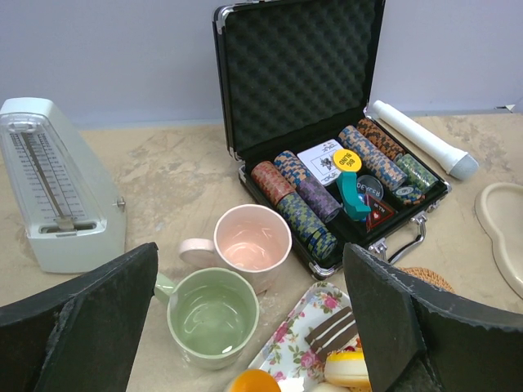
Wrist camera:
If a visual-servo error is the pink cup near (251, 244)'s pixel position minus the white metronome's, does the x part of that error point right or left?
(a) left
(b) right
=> b
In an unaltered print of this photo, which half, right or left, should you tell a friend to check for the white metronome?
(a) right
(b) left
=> b
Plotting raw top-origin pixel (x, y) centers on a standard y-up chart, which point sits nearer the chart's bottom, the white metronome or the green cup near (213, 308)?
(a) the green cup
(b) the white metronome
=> b
